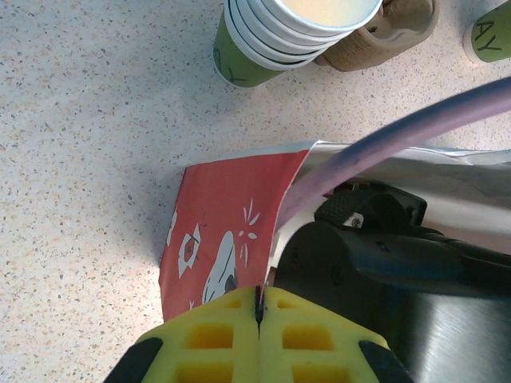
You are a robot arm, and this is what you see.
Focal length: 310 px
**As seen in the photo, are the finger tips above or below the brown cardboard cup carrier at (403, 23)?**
below

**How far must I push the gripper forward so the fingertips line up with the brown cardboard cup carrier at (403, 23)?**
29.0 cm

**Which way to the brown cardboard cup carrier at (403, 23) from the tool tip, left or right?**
right

